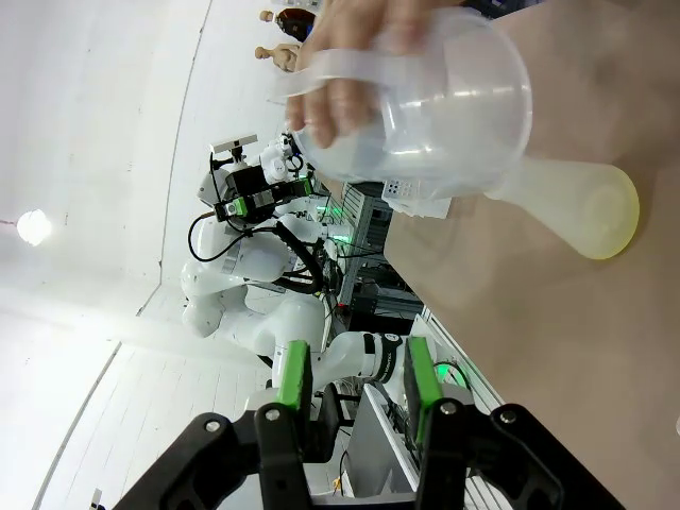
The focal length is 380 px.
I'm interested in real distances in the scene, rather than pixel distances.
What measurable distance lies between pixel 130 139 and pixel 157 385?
281.3 cm

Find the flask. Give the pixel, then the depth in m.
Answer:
[579, 203], 0.299 m

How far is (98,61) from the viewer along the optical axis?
137.04 inches

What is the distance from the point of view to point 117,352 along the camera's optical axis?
3228mm

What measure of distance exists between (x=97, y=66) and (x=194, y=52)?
1246 millimetres

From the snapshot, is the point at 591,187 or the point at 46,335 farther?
the point at 46,335

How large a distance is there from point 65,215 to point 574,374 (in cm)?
528.4

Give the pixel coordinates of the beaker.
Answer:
(446, 118)

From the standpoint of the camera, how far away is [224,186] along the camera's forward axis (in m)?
0.602

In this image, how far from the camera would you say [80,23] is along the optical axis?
3.223 meters

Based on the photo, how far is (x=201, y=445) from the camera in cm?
9.1

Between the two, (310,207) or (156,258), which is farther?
(156,258)

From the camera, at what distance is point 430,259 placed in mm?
764

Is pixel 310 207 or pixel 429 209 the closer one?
pixel 429 209

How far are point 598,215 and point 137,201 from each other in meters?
4.791

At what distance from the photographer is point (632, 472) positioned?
0.247 metres

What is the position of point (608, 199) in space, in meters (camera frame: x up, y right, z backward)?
(0.059, 0.254, -0.303)

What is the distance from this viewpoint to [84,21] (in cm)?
323.1

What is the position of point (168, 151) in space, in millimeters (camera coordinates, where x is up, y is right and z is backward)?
(1290, -2026, -4082)
